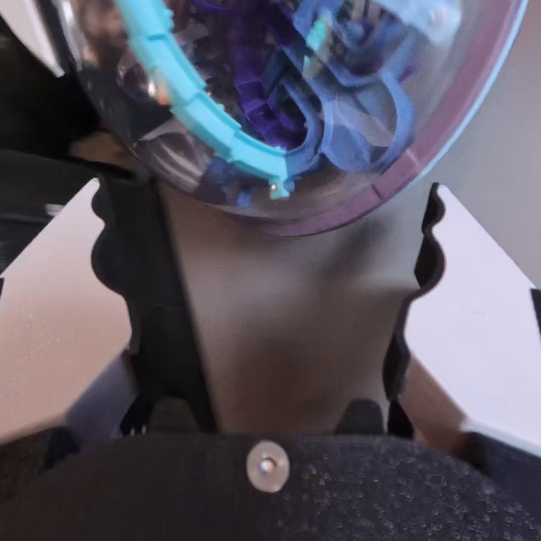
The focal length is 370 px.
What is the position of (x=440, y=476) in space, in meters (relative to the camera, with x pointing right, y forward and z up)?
(0.022, 0.054, -0.026)

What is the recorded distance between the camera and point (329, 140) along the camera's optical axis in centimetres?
11.0

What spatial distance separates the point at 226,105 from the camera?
116 millimetres

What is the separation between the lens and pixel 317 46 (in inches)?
3.77

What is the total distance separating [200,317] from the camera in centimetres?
28.4

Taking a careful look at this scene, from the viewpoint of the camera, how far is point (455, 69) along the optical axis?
0.085 metres

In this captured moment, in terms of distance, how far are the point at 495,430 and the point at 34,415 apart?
2.85 inches

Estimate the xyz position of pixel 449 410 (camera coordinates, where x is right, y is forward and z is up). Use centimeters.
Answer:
(3.0, 6.7, -2.2)

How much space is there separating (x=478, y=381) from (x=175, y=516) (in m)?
0.052

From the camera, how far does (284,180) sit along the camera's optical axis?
0.393ft

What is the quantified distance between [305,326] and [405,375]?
139 millimetres

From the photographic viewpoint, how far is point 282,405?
224 mm

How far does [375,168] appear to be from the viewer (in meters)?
0.106

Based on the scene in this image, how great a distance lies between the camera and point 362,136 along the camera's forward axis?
104 mm

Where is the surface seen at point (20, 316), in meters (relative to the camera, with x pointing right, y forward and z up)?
(-0.051, 0.078, -0.008)

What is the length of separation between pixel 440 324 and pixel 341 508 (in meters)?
0.040
